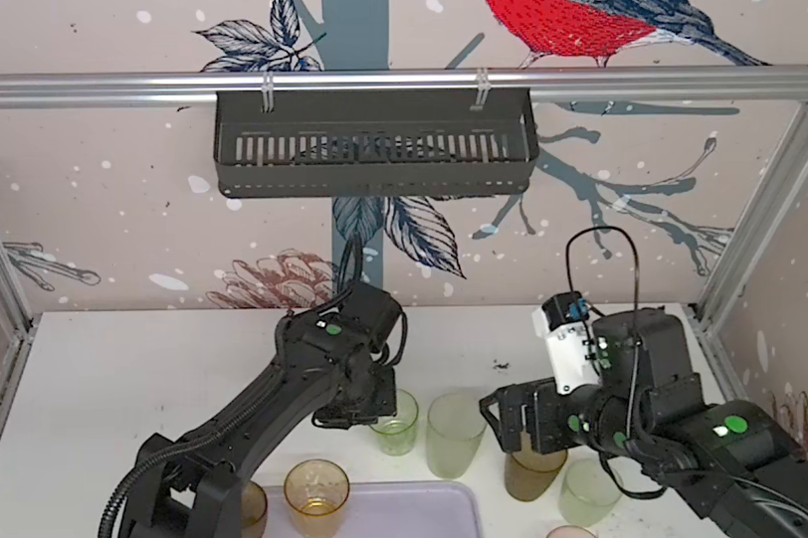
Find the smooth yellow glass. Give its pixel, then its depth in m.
(316, 489), 0.981 m
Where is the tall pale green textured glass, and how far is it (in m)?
(452, 434), 0.931 m
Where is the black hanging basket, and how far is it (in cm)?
(428, 142), 107.7 cm
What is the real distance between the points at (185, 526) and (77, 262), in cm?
71.7
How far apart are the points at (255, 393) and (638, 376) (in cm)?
32.5
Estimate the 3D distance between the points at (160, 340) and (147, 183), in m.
0.270
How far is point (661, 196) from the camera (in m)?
1.099
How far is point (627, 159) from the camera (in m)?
1.061
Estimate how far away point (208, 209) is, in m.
1.117
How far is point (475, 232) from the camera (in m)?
1.164
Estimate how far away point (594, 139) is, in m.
1.034
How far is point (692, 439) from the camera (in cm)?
51.7
